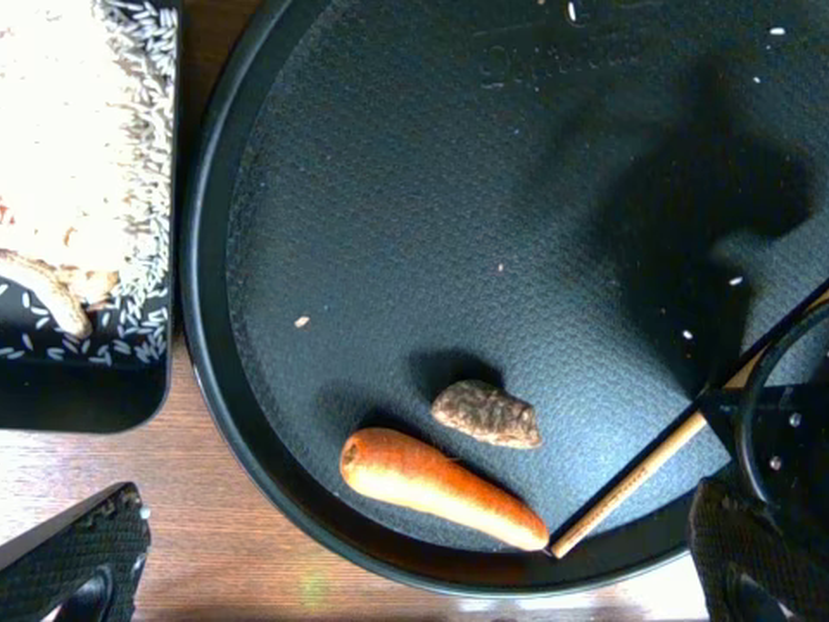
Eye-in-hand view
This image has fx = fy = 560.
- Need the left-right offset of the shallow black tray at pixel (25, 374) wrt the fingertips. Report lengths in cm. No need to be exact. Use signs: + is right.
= -17
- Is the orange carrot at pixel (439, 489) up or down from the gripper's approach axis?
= down
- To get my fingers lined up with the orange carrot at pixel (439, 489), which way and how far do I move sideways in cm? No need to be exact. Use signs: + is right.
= +1
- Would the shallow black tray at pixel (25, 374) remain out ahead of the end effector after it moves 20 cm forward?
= no
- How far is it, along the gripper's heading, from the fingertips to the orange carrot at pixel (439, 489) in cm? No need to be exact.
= 14
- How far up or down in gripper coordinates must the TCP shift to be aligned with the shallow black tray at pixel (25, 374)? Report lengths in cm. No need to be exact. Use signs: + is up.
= -6
